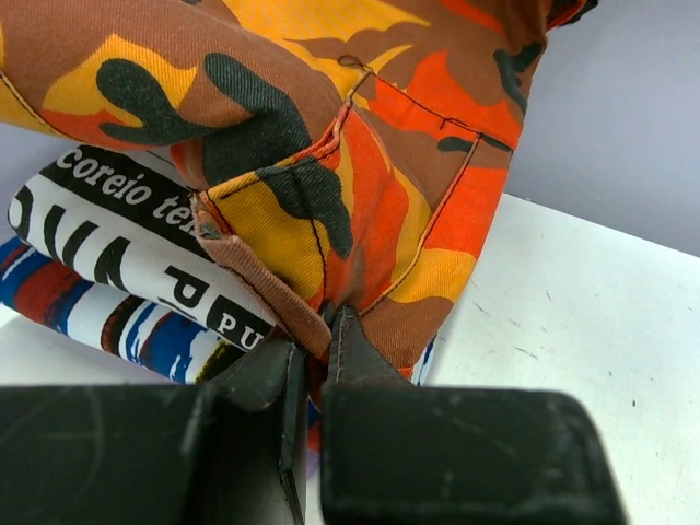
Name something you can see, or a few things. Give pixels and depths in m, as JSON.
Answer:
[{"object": "fabric", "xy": [329, 164], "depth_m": 0.103}]

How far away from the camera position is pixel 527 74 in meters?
0.26

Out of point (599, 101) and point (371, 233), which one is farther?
point (599, 101)

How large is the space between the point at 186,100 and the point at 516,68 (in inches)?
8.99

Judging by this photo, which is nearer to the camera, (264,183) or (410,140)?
(264,183)

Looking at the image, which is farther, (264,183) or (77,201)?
(77,201)

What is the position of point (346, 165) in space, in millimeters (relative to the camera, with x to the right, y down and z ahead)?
(1, -26, 111)

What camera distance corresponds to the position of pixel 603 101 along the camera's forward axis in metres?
0.38

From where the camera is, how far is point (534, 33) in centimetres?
26.2

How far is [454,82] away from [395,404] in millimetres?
240

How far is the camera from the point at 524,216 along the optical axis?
401 millimetres

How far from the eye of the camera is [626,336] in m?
0.31

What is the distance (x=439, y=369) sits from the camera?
274mm

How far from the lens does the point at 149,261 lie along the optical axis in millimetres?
198

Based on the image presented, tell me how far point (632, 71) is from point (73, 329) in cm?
45.5

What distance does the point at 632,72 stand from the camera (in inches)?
14.24

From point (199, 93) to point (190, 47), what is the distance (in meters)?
0.01

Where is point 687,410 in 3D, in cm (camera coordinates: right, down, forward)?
(21.6, 9.0, 26.6)
